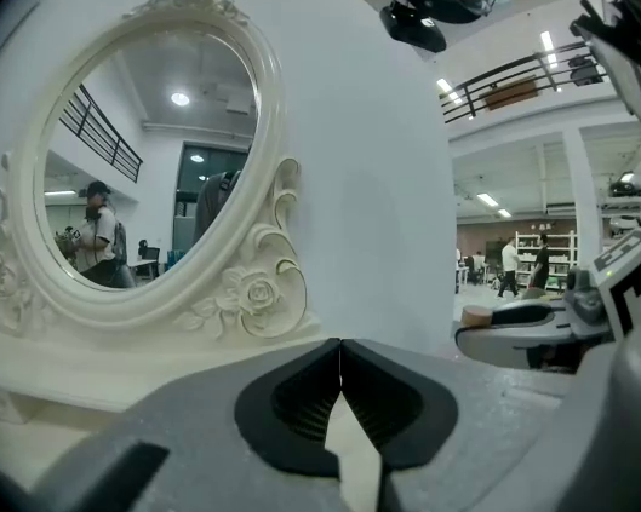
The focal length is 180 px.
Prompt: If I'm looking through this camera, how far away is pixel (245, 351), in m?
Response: About 0.282 metres

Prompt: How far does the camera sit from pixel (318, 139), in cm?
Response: About 35.9 centimetres

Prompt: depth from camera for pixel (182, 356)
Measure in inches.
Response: About 9.4 inches

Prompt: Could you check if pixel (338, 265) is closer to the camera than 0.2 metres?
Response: Nope

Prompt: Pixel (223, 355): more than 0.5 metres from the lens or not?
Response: Nope

